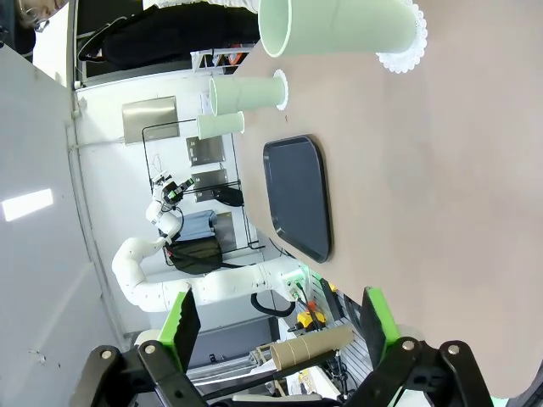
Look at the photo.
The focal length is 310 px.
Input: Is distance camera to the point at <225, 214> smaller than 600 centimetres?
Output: yes
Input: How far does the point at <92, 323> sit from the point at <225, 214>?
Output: My estimate is 255 centimetres.
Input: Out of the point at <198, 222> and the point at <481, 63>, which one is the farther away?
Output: I think the point at <198, 222>.
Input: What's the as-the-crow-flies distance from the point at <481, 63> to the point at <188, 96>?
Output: ~449 centimetres
